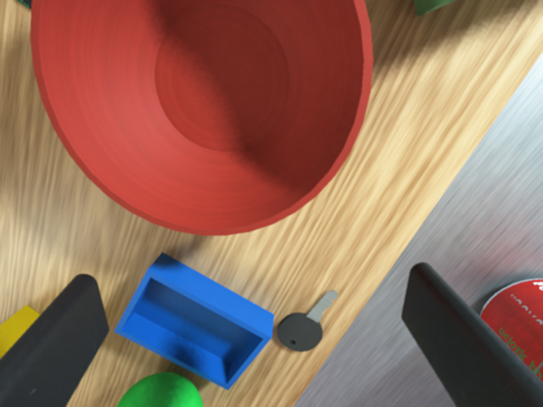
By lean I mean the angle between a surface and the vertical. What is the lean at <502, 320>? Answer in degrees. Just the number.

0

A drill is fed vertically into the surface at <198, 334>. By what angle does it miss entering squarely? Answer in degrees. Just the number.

0

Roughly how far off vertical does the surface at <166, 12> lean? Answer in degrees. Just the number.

52

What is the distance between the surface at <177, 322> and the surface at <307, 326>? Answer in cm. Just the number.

8.2

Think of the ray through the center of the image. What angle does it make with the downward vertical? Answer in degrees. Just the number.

21

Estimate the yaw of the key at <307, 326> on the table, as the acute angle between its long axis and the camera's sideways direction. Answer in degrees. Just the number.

58

